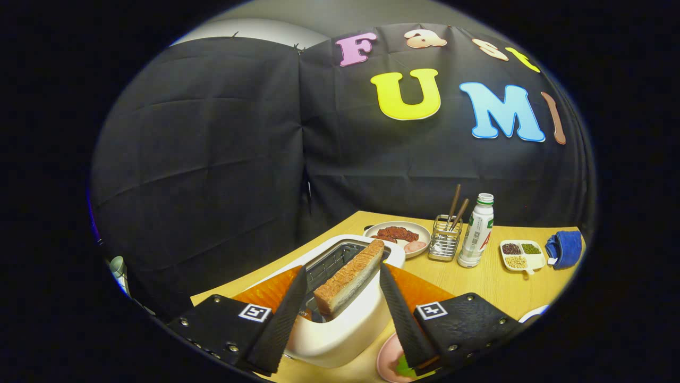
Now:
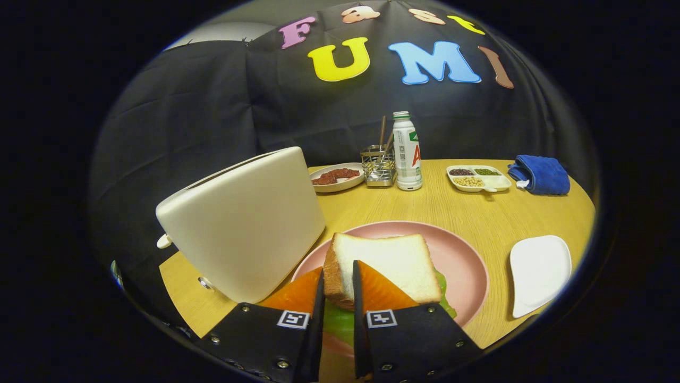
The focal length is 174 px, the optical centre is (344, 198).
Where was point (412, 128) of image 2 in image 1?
[492, 216]
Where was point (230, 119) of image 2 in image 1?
[278, 140]
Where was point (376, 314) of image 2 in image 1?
on the gripper
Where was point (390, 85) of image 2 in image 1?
[458, 135]
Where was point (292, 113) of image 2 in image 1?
[348, 147]
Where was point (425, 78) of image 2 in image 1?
[495, 133]
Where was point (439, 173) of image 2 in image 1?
[493, 246]
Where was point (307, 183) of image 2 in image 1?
hidden
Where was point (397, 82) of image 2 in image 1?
[466, 133]
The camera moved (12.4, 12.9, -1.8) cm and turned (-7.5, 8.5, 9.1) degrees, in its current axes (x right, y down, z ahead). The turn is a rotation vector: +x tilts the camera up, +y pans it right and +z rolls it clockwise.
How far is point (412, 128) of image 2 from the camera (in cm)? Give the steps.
In image 1: (492, 216)
Lens distortion: too large to triangulate
Depth by eye: about 33.7 cm
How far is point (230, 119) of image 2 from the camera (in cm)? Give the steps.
In image 1: (278, 140)
Lens distortion: too large to triangulate
Depth by eye: about 72.8 cm
